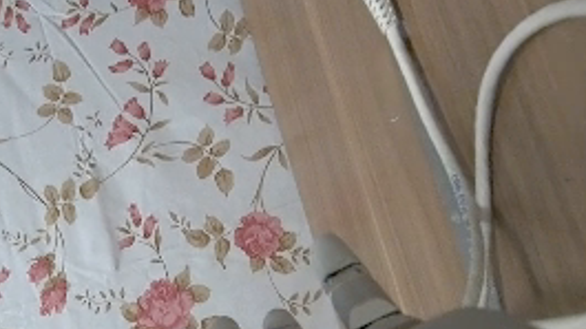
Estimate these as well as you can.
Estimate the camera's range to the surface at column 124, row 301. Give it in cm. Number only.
46.6

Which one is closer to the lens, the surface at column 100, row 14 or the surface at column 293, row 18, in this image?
surface at column 293, row 18

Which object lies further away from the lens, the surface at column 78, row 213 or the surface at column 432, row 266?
surface at column 78, row 213

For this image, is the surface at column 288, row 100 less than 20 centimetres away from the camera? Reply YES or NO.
NO

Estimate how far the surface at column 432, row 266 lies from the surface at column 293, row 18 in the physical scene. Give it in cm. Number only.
21.4

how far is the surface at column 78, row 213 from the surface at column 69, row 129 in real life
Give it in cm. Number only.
8.9

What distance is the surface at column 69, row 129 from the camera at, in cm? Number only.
51.3

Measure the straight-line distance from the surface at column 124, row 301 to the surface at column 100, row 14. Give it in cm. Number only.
30.2

